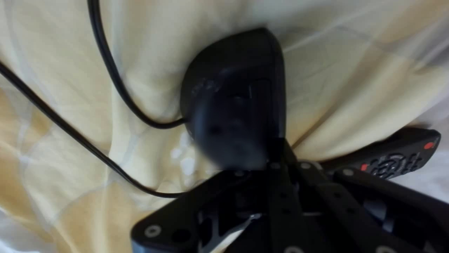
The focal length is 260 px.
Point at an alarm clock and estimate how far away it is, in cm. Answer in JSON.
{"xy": [231, 88], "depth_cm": 14.3}
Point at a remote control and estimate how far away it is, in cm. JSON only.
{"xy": [393, 158], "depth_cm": 22.4}
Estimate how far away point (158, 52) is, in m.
0.151
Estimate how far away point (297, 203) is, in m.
0.092
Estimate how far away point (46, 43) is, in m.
0.149
